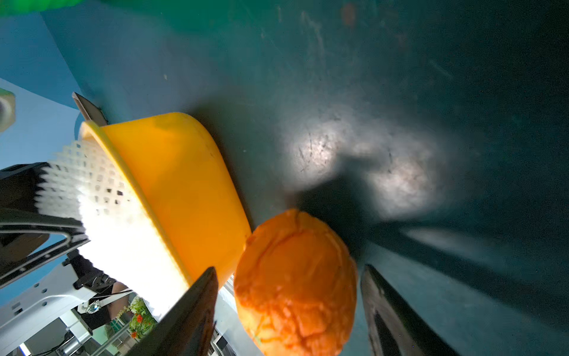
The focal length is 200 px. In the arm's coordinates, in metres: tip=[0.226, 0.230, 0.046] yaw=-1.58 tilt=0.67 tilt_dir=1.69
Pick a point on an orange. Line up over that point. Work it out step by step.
Orange: at (295, 273)
Going straight down, the gripper lands at: (286, 280)
Offset right in the picture ≈ 0.005 m
Offset up in the picture ≈ 0.009 m
Picture right, in the arm's axes = (cos(yaw), sin(yaw)) = (cos(-1.58), sin(-1.58)) = (-0.009, -1.000)
Picture up, in the arm's axes = (-sin(yaw), cos(yaw)) = (1.000, -0.009)
Move = offset right × picture right + offset up × picture up = 0.005 × (-0.009, -1.000) + 0.009 × (1.000, -0.009) = (0.009, -0.005) m
Target = tip + move = (0.226, 0.230) + (0.009, -0.005) = (0.235, 0.225) m
Distance to move = √(0.009² + (-0.005)²) = 0.010 m
Lined up before the move (within 0.02 m)? 0.010 < 0.02, so yes
